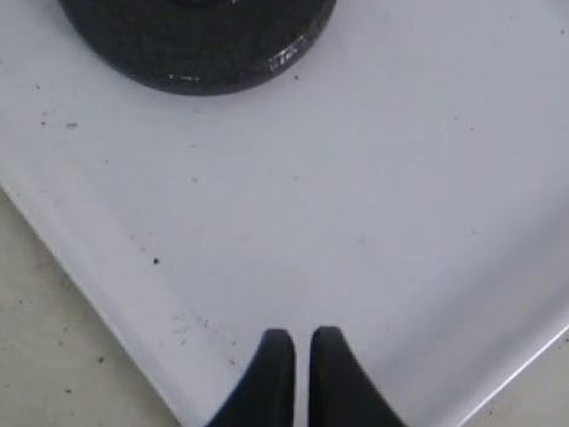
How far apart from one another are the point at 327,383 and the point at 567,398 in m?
0.129

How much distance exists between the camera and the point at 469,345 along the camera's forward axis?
0.606 feet

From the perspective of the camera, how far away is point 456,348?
7.29 inches

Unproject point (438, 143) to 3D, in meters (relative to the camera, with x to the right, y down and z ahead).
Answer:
(0.051, -0.023, 0.196)

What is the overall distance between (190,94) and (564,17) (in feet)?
0.432

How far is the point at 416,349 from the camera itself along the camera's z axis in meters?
0.186

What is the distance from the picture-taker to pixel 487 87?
0.199 m

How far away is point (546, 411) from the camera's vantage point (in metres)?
0.185

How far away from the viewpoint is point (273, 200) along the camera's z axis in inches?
7.51

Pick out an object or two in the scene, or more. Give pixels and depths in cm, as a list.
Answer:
- plate (196,15): 18.6 cm

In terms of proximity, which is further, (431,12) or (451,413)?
(431,12)

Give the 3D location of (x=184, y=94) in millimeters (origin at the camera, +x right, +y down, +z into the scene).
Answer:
(-31, -37, 187)

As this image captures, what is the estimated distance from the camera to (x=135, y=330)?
7.18 inches

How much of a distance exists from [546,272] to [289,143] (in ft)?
0.305

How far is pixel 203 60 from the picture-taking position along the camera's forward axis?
18.3 cm

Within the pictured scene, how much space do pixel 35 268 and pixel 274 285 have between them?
0.073 meters
